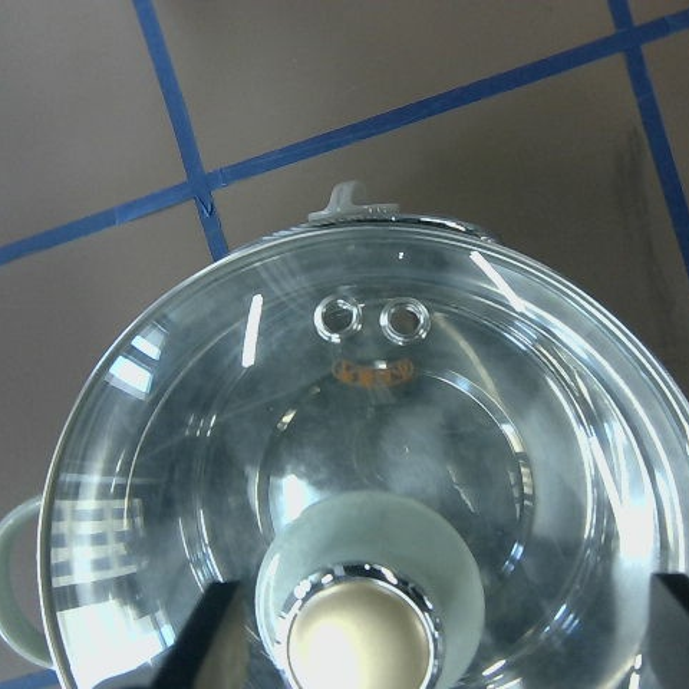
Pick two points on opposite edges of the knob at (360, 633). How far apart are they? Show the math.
Actual size ≈ 3.7 cm
Endpoints: (287, 633), (431, 633)
Size in the image = 431 − 287 = 144 px
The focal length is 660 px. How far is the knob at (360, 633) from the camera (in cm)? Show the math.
Distance from the camera = focal length × actual size ÷ size in the image = 660 × 3.7 ÷ 144 = 17.0 cm
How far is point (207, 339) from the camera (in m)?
0.25
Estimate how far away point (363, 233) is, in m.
0.23
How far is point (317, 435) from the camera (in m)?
0.31
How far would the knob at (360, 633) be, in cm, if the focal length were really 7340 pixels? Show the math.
Distance from the camera = focal length × actual size ÷ size in the image = 7340 × 3.7 ÷ 144 = 188.6 cm
